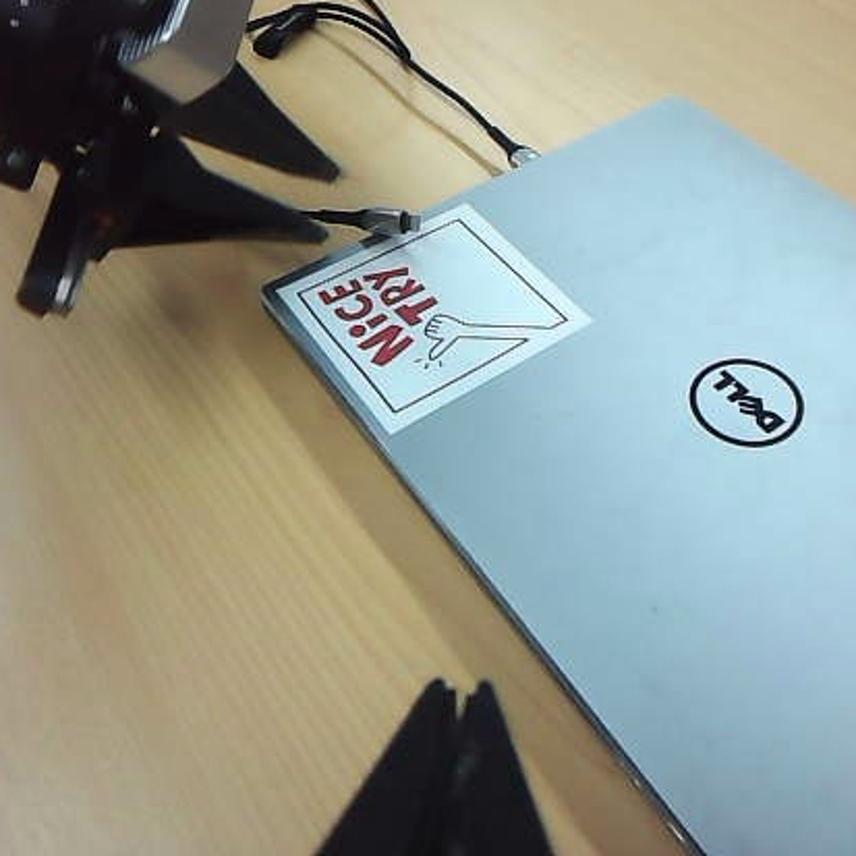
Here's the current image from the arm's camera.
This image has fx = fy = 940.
1. How far ahead of your fingertips is the red-and-white sticker, counting only the way the gripper faces? Spell it out.
ten inches
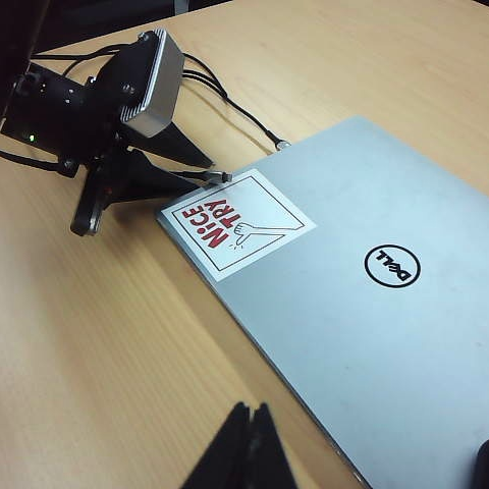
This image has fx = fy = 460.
2. How far ahead of your fingertips is the silver laptop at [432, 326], counting only the way the gripper faces? Spell it out.
seven inches
